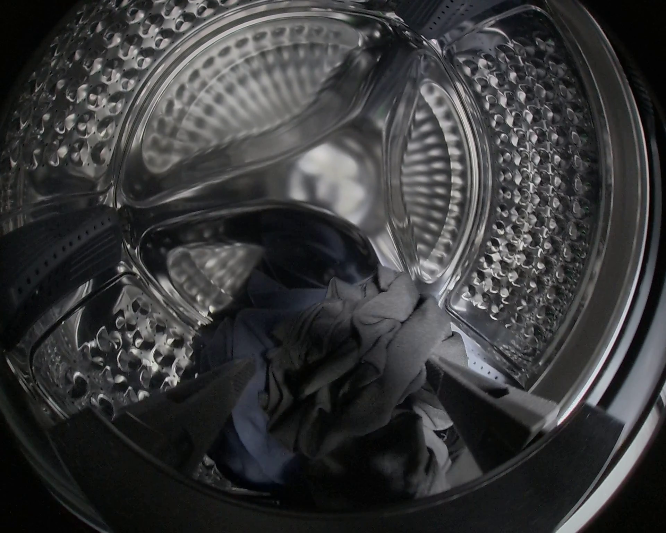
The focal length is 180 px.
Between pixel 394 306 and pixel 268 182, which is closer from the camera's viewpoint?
pixel 394 306

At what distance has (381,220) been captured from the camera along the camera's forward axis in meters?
0.180

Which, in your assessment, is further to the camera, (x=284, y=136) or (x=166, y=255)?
(x=166, y=255)

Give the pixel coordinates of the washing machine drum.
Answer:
(542, 173)

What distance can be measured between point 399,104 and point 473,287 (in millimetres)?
270

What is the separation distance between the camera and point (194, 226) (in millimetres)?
154

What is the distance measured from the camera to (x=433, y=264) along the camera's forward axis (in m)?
0.257

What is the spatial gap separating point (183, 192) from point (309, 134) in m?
0.135

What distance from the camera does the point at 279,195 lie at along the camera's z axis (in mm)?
154

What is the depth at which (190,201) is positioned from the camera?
0.474 feet

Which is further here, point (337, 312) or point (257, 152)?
point (257, 152)

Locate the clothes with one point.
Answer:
(374, 327)

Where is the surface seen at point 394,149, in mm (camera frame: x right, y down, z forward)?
(59, -113, 151)

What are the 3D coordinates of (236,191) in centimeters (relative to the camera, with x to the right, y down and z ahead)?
(-8.9, -6.8, 14.8)

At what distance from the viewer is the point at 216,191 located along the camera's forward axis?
0.145 metres

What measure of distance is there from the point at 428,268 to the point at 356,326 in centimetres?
21.0

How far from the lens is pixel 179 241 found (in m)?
0.157

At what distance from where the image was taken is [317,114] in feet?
0.419

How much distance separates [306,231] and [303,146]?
0.076 meters
